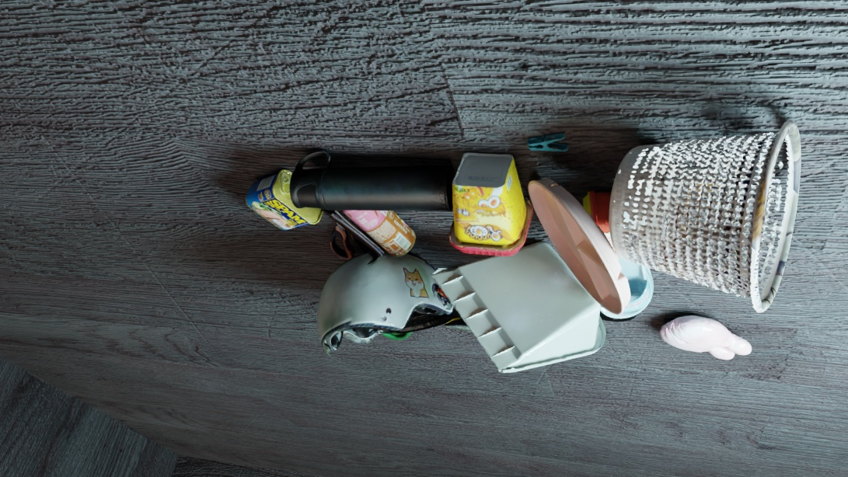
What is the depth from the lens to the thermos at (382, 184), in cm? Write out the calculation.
Edge pixels: (291, 179), (451, 189)
True span parallel to the image plane ≈ 24.1 cm
Apparent span = √((451 - 291)² + (189 - 179)²) = 160 px
Focal length ≈ 710 px
Distance = focal length × true span / apparent span = 710 × 24.1 / 160 = 106.9 cm
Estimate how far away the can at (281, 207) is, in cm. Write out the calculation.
Edge pixels: (262, 178), (300, 227)
True span parallel to the image plane ≈ 10.4 cm
Apparent span = √((300 - 262)² + (227 - 178)²) = 62 px
Distance = focal length × true span / apparent span = 710 × 10.4 / 62 = 119.1 cm
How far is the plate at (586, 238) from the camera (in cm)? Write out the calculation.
Edge pixels: (532, 180), (625, 308)
True span parallel to the image plane ≈ 22.7 cm
Apparent span = √((625 - 532)² + (308 - 180)²) = 158 px
Distance = focal length × true span / apparent span = 710 × 22.7 / 158 = 102.0 cm
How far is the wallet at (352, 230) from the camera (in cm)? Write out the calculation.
Edge pixels: (331, 210), (382, 255)
True span parallel to the image plane ≈ 11.2 cm
Apparent span = √((382 - 331)² + (255 - 210)²) = 68 px
Distance = focal length × true span / apparent span = 710 × 11.2 / 68 = 116.9 cm
